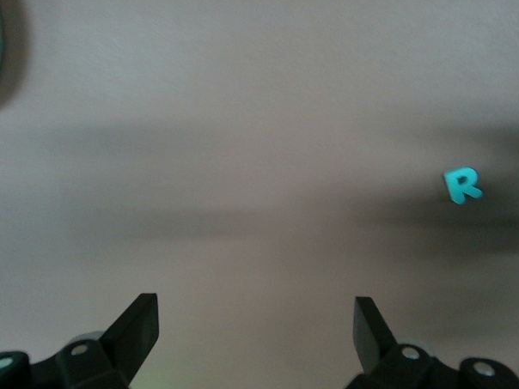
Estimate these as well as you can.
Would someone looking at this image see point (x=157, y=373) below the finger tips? Yes
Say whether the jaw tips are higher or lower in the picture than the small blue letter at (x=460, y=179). Lower
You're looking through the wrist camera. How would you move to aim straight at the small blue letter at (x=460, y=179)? 18.8 centimeters to the right, then 5.6 centimeters up
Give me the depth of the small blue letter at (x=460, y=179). Approximately 32.1 centimeters
